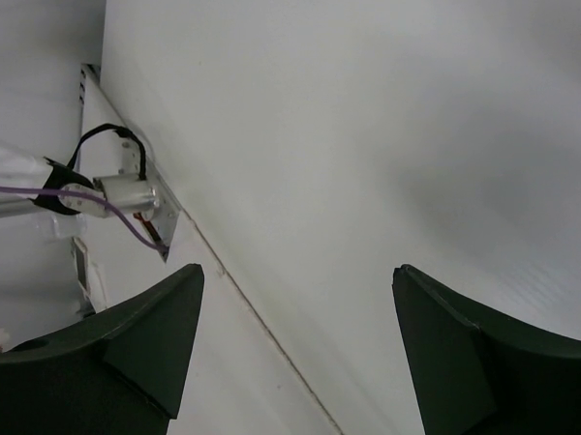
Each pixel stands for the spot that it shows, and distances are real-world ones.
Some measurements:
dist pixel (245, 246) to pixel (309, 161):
16.0 centimeters
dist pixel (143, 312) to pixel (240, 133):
36.8 centimeters
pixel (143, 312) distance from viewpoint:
9.7 centimeters
